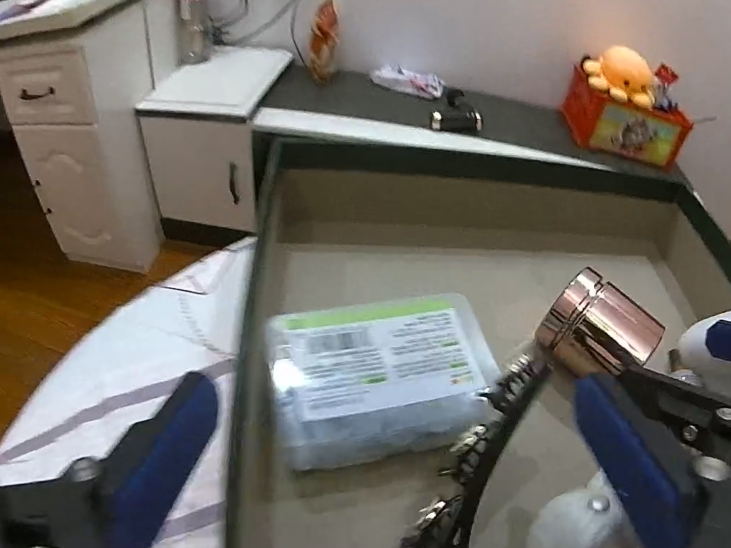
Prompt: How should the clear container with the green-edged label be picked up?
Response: Grip its sides gently and keep it level.

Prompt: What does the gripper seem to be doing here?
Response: Reaching for something in the open box.

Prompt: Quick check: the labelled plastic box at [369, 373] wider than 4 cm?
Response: Yes.

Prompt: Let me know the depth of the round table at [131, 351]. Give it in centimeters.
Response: 18.7 cm.

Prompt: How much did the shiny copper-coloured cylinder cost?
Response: Can't tell from the photo.

